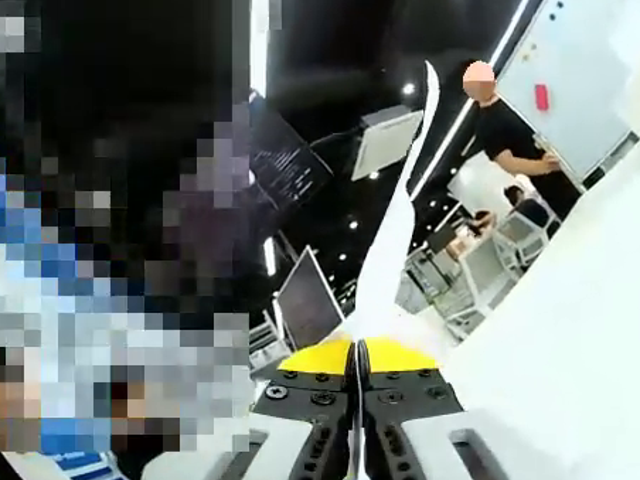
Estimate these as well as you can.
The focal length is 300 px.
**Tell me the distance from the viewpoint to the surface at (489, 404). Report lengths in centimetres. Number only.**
23.4

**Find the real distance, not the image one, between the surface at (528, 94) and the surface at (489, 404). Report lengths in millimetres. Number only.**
1249

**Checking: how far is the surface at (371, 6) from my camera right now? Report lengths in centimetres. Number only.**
194.7

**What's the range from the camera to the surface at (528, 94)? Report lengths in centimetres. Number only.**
91.2

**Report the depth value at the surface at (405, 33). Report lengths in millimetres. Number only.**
2342

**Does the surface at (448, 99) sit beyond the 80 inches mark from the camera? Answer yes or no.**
Yes

